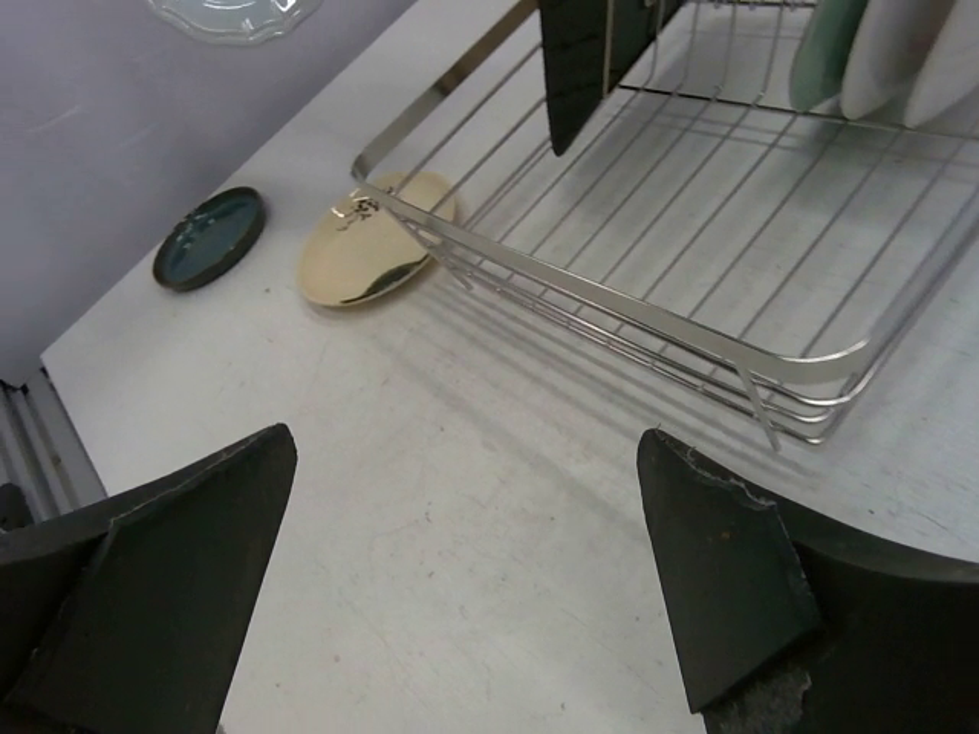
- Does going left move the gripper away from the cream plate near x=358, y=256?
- No
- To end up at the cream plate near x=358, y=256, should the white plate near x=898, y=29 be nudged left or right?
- Left
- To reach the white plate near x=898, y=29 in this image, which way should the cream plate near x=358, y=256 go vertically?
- Up
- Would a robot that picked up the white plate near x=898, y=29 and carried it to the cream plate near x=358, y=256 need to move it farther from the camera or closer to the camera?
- Farther
